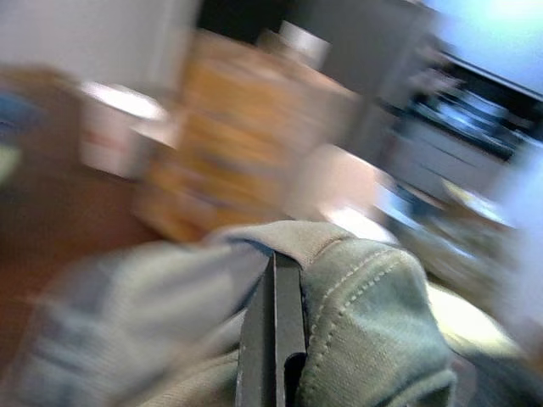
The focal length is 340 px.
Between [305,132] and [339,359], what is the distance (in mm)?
279

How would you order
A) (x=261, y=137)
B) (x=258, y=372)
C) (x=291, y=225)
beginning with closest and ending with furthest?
(x=258, y=372) < (x=291, y=225) < (x=261, y=137)

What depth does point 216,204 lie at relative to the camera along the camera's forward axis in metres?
0.367

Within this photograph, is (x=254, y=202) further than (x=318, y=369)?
Yes

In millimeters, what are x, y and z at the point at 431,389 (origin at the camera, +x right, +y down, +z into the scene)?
(36, 43, 78)

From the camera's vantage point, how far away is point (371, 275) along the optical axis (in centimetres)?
8.3

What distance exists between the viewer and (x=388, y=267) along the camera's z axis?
8.6 cm

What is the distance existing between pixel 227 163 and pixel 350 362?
0.939 ft

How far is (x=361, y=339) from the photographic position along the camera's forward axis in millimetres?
73

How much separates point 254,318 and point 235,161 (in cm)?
26.4

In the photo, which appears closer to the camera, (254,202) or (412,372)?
(412,372)

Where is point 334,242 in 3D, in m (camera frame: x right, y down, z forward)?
(0.019, 0.013, 0.103)

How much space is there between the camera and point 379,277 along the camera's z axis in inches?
3.31

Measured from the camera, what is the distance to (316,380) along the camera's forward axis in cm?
7.1

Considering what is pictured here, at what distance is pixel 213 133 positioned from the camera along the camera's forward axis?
0.342 metres

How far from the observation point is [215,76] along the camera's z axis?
331 mm

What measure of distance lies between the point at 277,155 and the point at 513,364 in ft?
1.168
